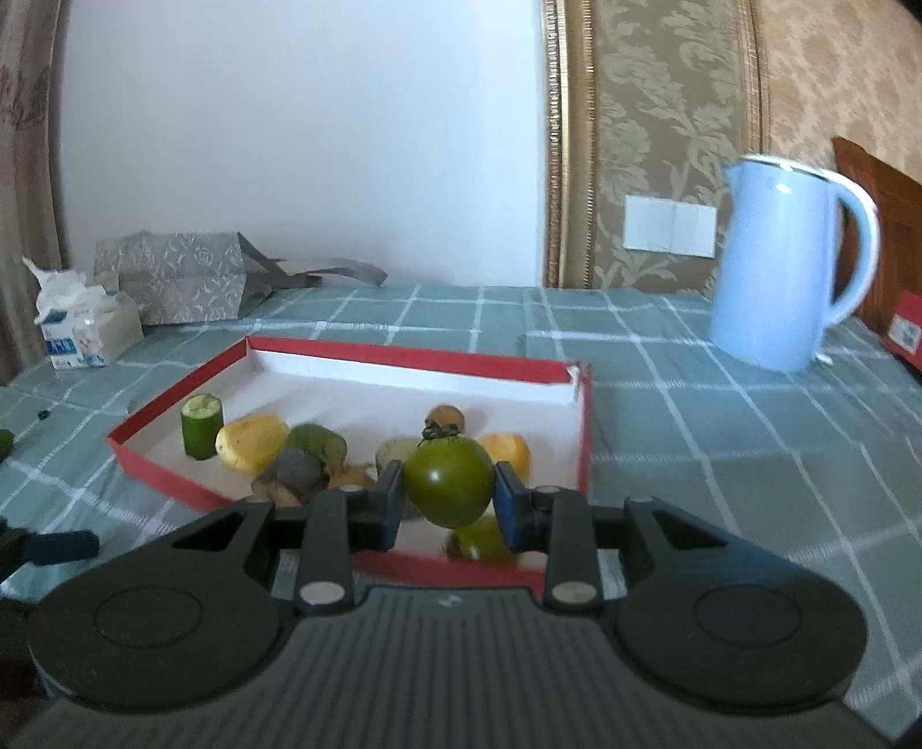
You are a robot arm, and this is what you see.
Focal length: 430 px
In normalised coordinates running from -1 at the left edge to +1 at the right edge, is the light blue kettle's horizontal coordinate negative or positive? positive
If you trim the photo inward from its left edge, which gets cut off first, the green tomato seen at (448, 481) or the light blue kettle? the green tomato
Using the usual image convention with the origin at the top-left corner, which has a greater row index: the light blue kettle or the green tomato seen at (448, 481)? the green tomato
If the photo is trimmed a little at a time from the top, which of the green tomato seen at (448, 481) or the light blue kettle gets cut off first? the light blue kettle
Suppose a laser rangefinder on the camera measures both. Which reflection returns sooner, the green tomato seen at (448, 481) or the light blue kettle? the green tomato
